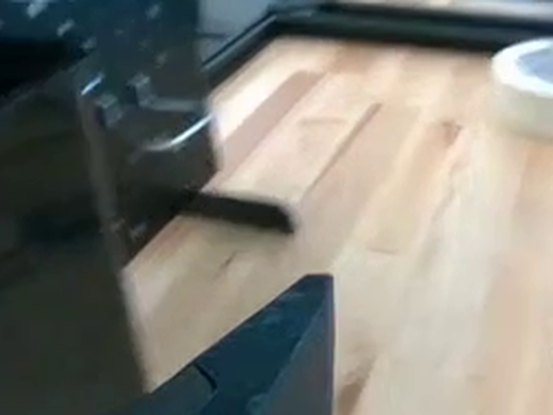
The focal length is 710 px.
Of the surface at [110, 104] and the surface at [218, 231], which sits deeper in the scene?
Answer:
The surface at [218, 231] sits farther back.
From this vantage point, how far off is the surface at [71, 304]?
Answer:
Somewhere near 20.9 centimeters.
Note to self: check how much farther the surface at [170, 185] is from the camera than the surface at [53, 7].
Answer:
by 11.6 centimeters
